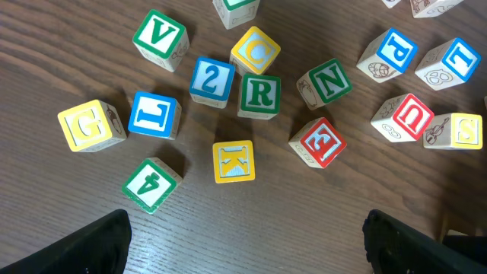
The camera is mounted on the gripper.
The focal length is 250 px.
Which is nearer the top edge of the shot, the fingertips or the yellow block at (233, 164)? the yellow block at (233, 164)
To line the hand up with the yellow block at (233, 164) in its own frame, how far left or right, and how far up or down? 0.8 cm left; 2.8 cm down
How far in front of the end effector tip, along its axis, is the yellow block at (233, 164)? 8.6 cm
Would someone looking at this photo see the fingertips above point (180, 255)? yes
